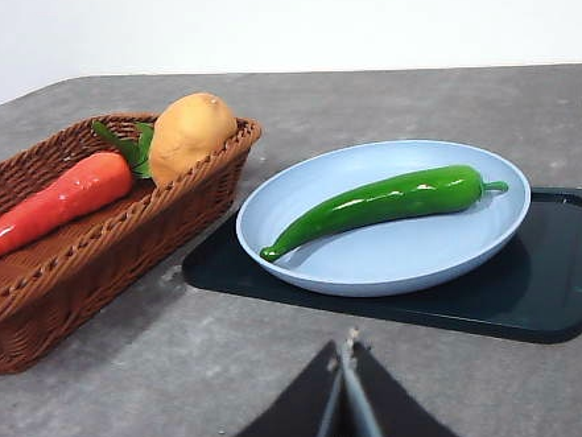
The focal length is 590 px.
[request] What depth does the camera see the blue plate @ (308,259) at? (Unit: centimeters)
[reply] 39.4 cm from the camera.
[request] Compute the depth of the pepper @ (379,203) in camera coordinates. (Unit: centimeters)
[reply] The pepper @ (379,203) sits about 40.4 cm away.
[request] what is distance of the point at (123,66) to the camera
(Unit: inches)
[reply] 37.1 in from the camera.
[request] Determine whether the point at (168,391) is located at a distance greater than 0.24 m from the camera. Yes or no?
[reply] Yes
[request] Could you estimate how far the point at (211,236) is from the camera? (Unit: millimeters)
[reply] Somewhere near 451 mm.
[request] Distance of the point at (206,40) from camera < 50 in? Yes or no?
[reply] Yes
